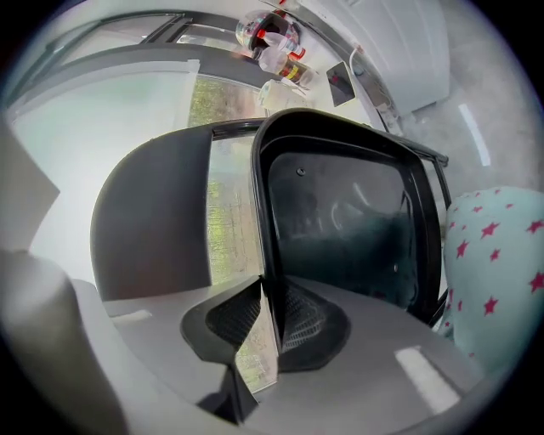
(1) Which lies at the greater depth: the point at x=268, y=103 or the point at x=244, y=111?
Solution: the point at x=244, y=111
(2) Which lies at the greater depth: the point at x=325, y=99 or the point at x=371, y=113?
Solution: the point at x=325, y=99
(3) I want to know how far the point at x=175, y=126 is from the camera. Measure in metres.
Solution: 0.326 m
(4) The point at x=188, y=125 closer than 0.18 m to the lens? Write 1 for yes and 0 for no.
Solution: 0
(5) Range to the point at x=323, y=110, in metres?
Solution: 0.337 m
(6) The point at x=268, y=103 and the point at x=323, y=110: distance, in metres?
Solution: 0.182 m
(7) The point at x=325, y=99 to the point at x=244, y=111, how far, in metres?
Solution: 0.399 m
